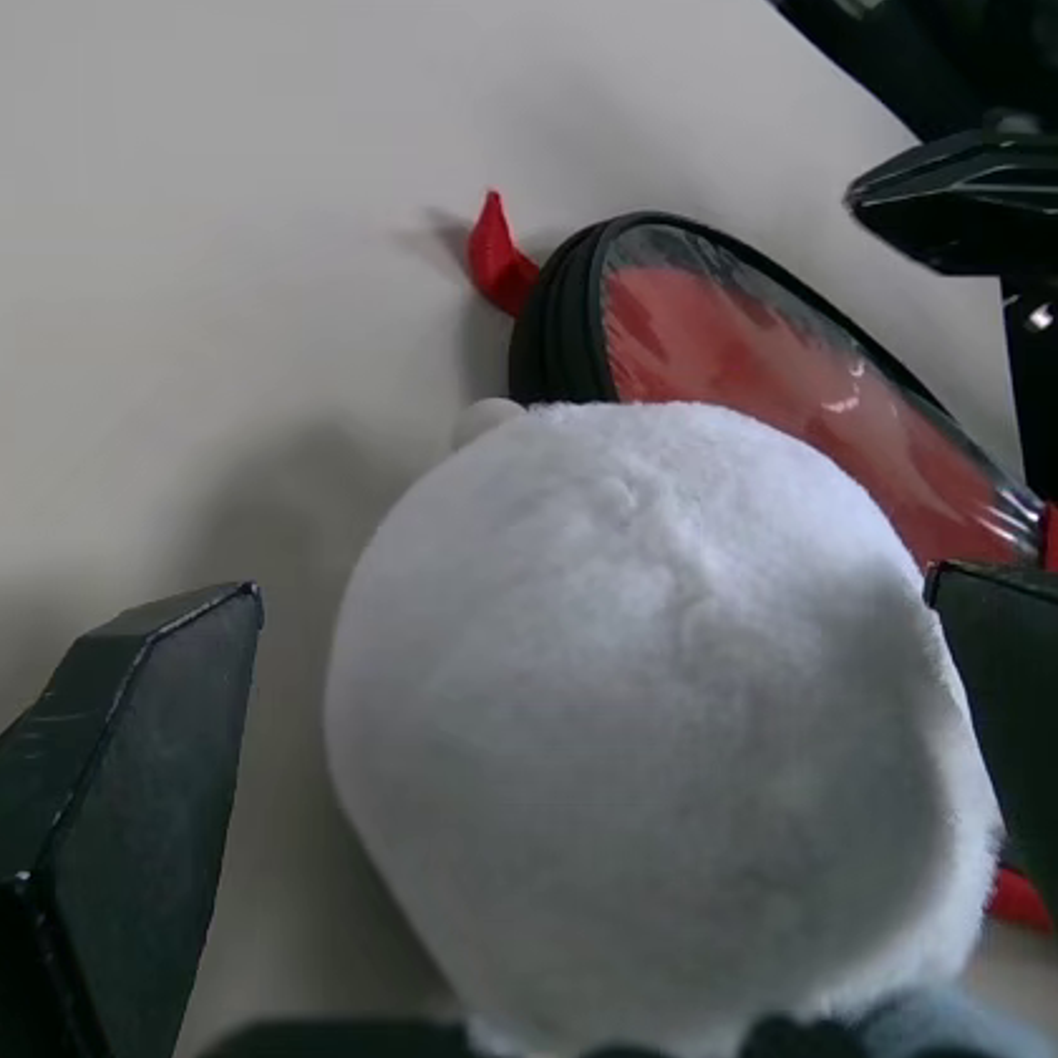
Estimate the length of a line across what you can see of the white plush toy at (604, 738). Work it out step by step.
Physical size ~ 6.2 cm
Edges: (360, 843), (922, 602)
Apparent size = sqrt((922 - 360)**2 + (843 - 602)**2) = 611 px
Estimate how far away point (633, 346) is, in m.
0.219
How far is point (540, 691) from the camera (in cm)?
9.5
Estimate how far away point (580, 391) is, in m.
0.191
